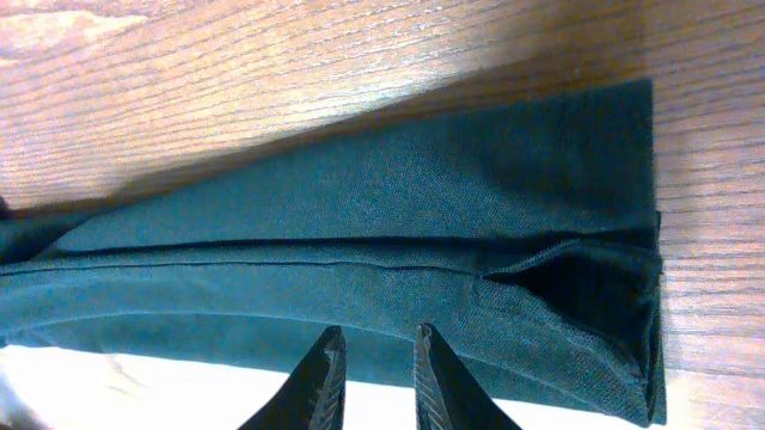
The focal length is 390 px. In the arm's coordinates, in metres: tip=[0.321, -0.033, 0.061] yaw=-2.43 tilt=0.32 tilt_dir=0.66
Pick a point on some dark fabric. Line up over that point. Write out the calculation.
Dark fabric: pixel (463, 221)
Where the gripper would land: (434, 236)
Error right in the image ~ 0.010 m
Error up in the image ~ 0.007 m
Image right, in the arm's axes = (cos(yaw), sin(yaw)) = (cos(-2.43), sin(-2.43)) = (-0.757, -0.653)
Image up, in the arm's axes = (-sin(yaw), cos(yaw)) = (0.653, -0.757)
Move = error right * image right + error up * image up = 0.010 * (-0.757, -0.653) + 0.007 * (0.653, -0.757) = (-0.003, -0.012) m
New position = tip + move = (0.321, -0.033) + (-0.003, -0.012) = (0.318, -0.045) m
Length of the move = sqrt((-0.003)**2 + (-0.012)**2) = 0.012 m
Lined up to begin with (within 0.02 m)? 0.012 < 0.02, so yes
